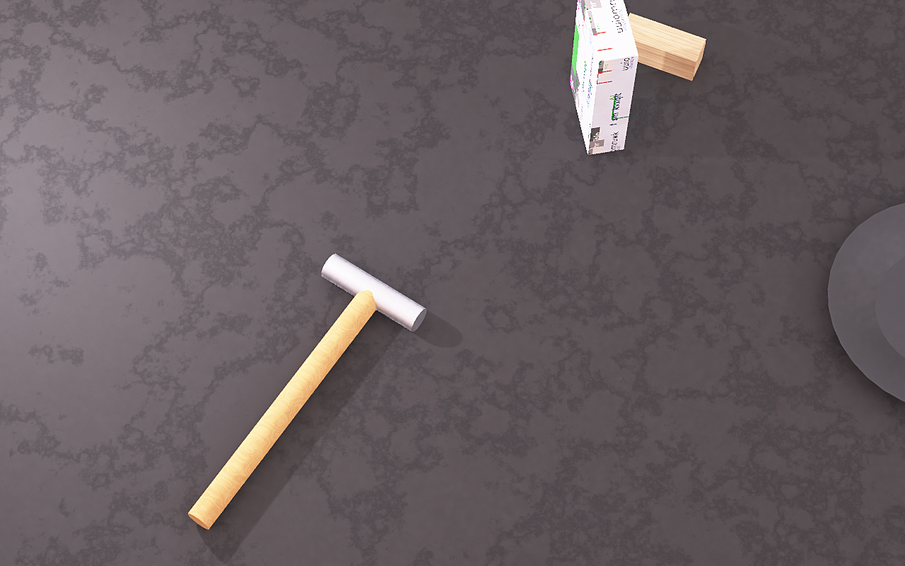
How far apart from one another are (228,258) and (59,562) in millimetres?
347

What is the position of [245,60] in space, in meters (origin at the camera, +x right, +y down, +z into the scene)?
(-0.224, -0.241, 1.783)

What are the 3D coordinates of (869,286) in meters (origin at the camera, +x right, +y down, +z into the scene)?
(0.417, 0.003, 1.647)

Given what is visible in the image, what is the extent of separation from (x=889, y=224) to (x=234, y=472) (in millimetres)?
700

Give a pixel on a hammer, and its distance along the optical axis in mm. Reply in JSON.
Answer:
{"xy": [308, 378], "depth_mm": 1591}

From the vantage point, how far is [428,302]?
5.421 ft

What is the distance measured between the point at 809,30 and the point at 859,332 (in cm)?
36.6

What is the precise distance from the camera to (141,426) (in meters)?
1.60

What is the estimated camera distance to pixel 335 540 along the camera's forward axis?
154.5 cm

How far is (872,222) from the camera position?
5.459 ft

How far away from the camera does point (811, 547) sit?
5.040 feet

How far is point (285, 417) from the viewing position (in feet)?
5.17

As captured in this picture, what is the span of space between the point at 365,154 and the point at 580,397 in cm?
35.0

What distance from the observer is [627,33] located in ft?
5.18

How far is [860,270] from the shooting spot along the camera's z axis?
64.93 inches

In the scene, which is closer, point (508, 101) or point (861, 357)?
point (861, 357)

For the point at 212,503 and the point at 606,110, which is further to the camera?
the point at 606,110

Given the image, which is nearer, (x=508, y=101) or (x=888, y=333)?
(x=888, y=333)
